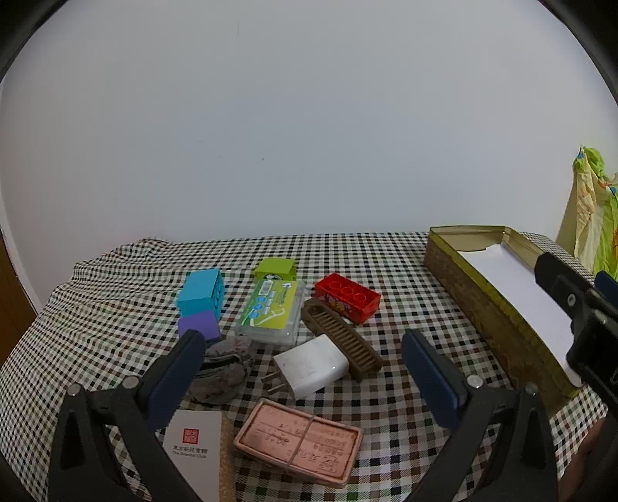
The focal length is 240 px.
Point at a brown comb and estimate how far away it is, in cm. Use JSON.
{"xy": [340, 340], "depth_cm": 19.5}
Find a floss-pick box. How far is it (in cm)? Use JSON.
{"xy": [272, 313], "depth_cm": 22.2}
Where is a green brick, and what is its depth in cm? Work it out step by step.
Location: (275, 268)
Opposite edges: (255, 268), (296, 269)
Size in pixels = sqrt((296 - 255)^2 + (269 - 268)^2) = 41 px
Real size ≈ 5.0 cm
Distance = focal length * real size / size in pixels = 240 * 5.0 / 41 = 29.3 cm
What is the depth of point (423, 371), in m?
0.077
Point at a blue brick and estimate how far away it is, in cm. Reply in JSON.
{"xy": [200, 294], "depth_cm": 24.1}
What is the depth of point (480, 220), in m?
0.403
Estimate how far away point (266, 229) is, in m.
0.441
